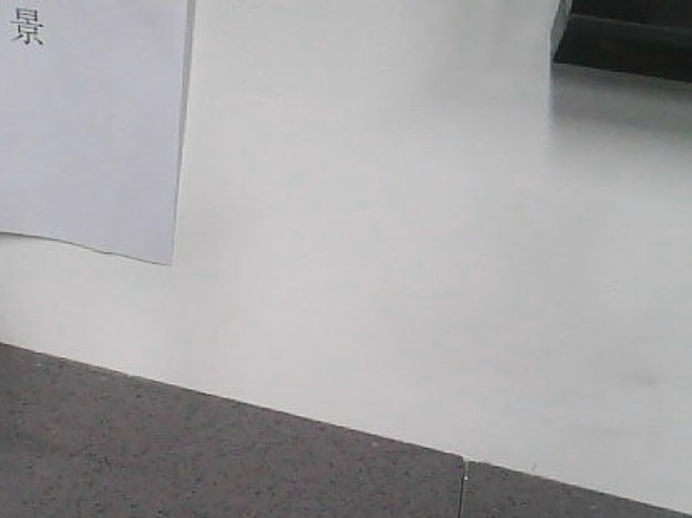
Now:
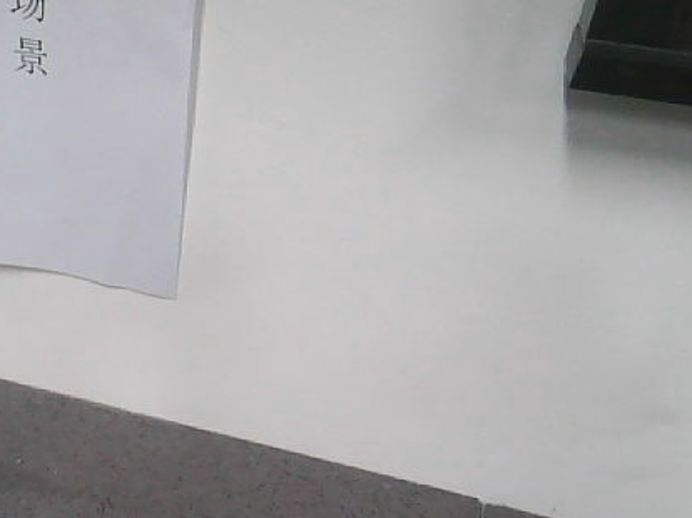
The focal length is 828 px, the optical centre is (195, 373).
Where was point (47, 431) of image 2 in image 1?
[46, 393]
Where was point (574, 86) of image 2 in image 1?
[557, 59]
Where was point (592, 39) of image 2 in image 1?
[575, 14]
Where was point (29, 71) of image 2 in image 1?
[25, 41]
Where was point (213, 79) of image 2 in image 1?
[206, 48]
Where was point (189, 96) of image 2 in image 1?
[183, 65]
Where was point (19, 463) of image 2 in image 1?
[19, 424]
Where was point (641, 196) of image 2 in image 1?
[618, 165]
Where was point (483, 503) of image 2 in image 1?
[467, 461]
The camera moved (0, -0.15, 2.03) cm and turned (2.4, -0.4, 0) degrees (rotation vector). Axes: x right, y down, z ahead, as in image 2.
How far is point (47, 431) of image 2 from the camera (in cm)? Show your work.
Same point in image 1: (46, 393)
Lens distortion: small
Without the rotation = (46, 393) rotated by (-2.4, 0.4, 0) degrees = (52, 428)
Parallax in x = 52 − 47 = 5 px, too small to triangulate
Depth ≈ 64.6 cm
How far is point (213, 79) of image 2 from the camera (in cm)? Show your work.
Same point in image 1: (206, 48)
Lens distortion: small
Without the rotation = (206, 48) rotated by (-2.4, 0.4, 0) degrees = (212, 87)
Parallax in y = 87 − 79 = 8 px, too small to triangulate
Depth ≈ 50.1 cm
